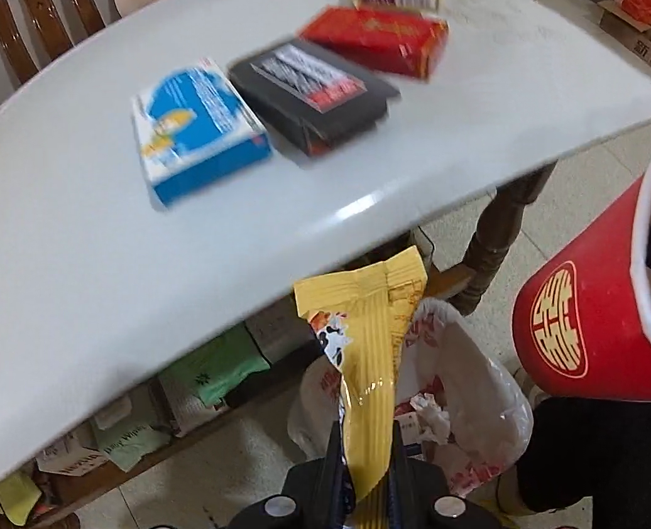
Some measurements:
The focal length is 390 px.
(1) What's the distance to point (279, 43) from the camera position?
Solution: 20.9 centimetres
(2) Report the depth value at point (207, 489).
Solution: 57.5 centimetres
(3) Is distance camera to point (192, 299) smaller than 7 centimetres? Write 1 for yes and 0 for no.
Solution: 0
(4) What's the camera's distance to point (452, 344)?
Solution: 47.5 centimetres
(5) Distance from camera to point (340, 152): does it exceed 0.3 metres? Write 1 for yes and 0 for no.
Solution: 0
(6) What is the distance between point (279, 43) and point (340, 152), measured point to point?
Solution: 9.1 centimetres
